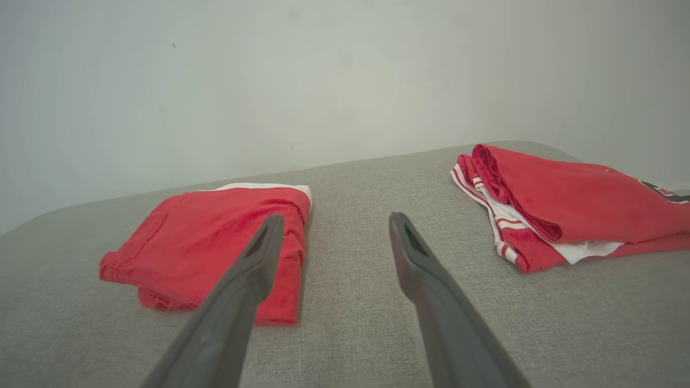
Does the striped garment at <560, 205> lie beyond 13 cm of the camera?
Yes

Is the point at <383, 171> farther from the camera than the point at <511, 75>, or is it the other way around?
The point at <511, 75>

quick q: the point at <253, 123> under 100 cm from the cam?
Yes

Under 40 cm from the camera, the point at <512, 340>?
Yes

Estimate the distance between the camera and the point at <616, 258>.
Approx. 22.1 cm

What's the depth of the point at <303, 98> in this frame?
Approx. 59.3 cm

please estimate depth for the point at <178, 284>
Approx. 20.2 cm

